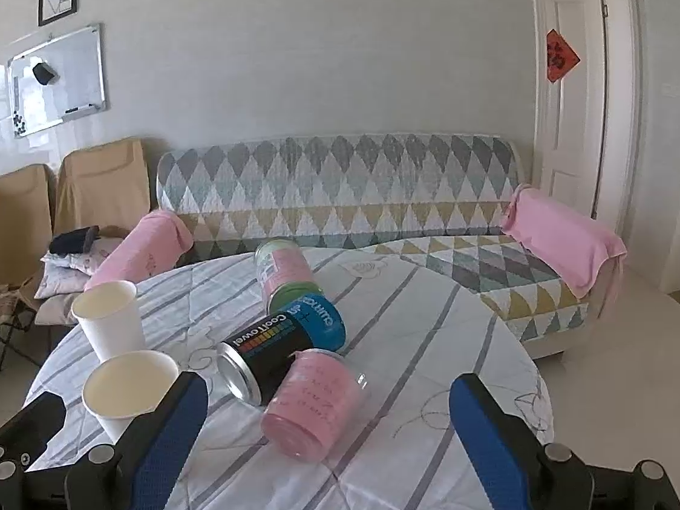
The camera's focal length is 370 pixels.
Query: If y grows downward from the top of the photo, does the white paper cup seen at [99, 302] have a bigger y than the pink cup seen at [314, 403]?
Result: no
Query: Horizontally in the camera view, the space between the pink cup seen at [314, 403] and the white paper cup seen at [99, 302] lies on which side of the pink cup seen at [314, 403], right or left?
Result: left
